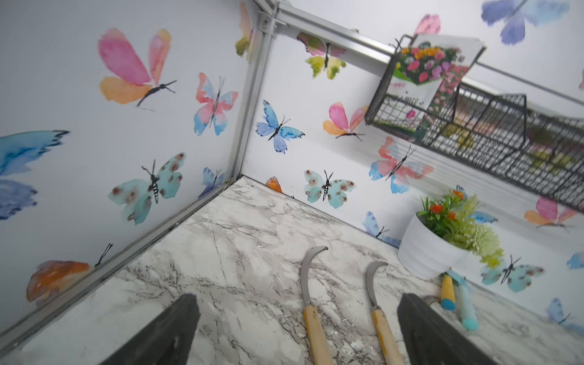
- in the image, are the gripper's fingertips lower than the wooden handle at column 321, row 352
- No.
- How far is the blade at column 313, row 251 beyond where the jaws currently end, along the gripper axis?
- Approximately 267 millimeters.
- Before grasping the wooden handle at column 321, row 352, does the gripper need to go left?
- no
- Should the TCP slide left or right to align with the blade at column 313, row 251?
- Looks like right.
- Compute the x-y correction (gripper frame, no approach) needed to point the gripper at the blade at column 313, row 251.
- To center the blade at column 313, row 251 on the tool axis, the gripper moves 40 millimeters right and 225 millimeters down.
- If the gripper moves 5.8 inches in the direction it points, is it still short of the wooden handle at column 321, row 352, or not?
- no
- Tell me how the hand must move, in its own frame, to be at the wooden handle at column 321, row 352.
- Move 33 millimeters right, 206 millimeters down and 80 millimeters forward.
